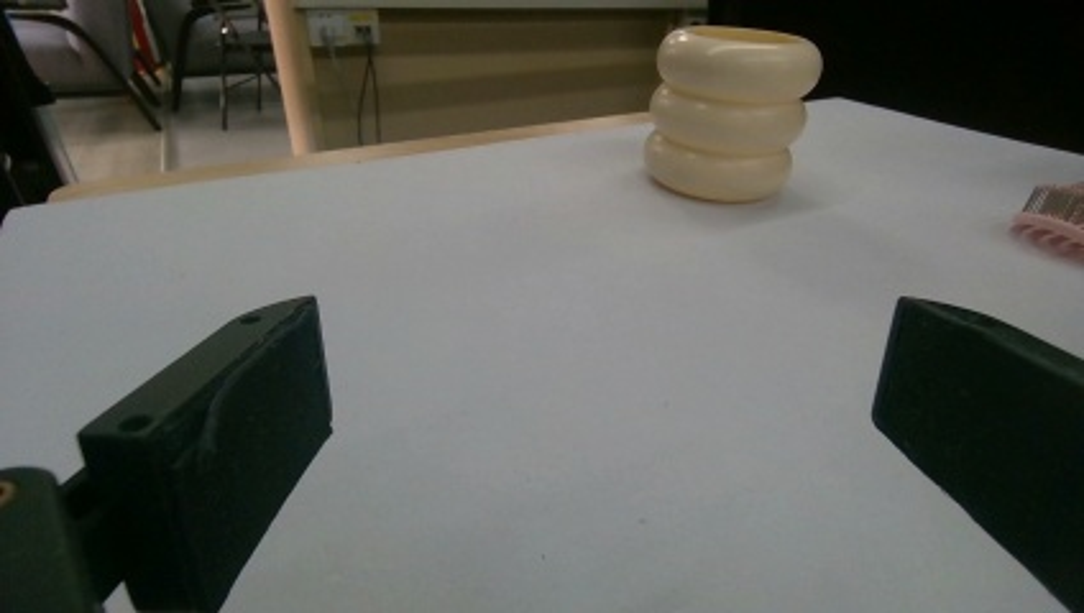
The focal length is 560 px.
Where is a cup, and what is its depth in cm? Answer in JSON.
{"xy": [732, 116], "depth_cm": 34.4}
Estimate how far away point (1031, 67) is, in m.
0.983
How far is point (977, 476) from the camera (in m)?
0.077
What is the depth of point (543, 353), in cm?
23.2
